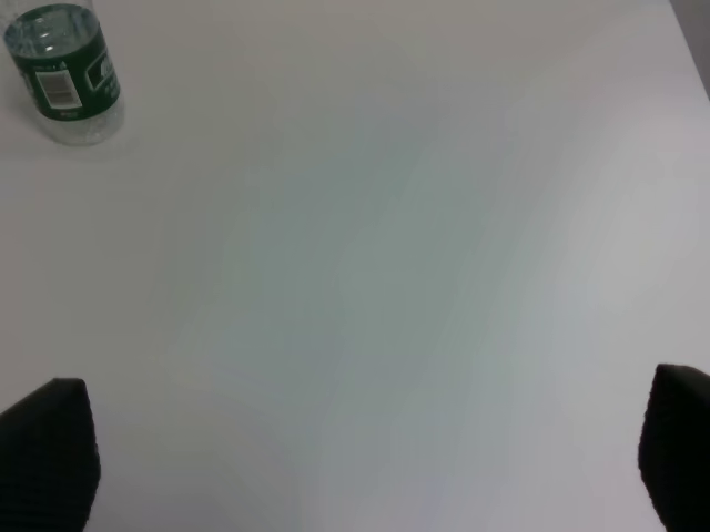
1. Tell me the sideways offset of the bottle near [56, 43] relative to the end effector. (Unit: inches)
Best guess: 6.1 inches to the left.
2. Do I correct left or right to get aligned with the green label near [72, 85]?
Should be left.
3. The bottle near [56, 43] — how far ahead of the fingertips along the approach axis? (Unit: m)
Approximately 0.286 metres.
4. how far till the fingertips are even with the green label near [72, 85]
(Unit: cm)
About 29.9 centimetres.
